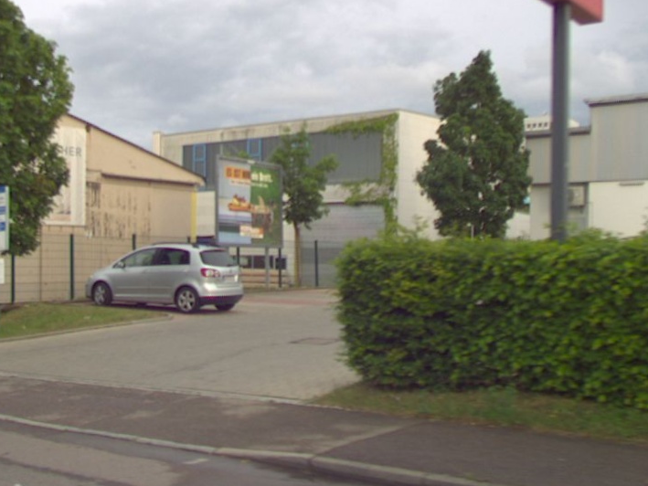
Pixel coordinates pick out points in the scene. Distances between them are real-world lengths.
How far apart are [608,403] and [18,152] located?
41.7 feet

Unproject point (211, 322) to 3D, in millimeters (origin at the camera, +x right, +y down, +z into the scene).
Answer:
(-2566, 1751, 20585)

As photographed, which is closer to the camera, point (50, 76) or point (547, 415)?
point (547, 415)

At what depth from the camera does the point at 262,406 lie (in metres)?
10.3

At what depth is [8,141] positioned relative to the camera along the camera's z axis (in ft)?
58.6

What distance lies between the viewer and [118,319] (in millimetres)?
19816

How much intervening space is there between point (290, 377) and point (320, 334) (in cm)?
531

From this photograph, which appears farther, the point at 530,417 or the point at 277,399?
the point at 277,399

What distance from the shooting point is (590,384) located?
9.15 meters

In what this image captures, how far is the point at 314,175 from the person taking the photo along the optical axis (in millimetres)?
31650

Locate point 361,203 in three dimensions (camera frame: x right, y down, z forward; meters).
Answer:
(2.01, -2.15, 51.61)

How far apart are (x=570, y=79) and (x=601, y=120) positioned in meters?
36.6

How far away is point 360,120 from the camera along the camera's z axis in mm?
51909

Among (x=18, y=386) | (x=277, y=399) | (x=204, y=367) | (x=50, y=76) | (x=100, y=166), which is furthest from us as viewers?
(x=100, y=166)

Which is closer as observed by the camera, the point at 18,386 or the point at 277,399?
the point at 277,399

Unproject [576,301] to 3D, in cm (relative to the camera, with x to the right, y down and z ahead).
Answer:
(238, 54, 913)

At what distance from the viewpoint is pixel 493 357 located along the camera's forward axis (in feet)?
31.7

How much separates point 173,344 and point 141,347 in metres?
0.58

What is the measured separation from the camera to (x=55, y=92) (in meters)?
18.8

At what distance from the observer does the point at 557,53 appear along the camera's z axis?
964cm

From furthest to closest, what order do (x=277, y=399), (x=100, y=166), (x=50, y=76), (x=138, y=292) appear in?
(x=100, y=166)
(x=138, y=292)
(x=50, y=76)
(x=277, y=399)

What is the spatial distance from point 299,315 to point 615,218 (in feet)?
84.0

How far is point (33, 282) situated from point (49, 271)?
691 millimetres
